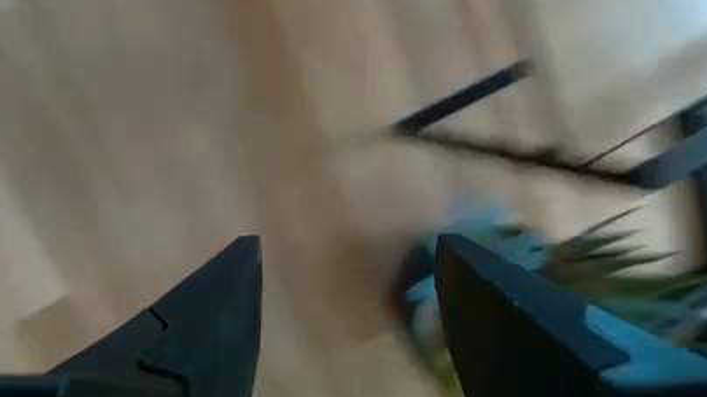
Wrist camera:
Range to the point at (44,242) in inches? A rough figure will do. Roughly 11 inches from the viewpoint.
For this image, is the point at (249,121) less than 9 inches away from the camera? no
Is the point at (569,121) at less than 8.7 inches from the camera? no
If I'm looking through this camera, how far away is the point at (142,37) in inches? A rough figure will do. About 11 inches.
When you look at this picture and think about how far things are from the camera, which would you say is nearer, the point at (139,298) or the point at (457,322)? Should be the point at (457,322).
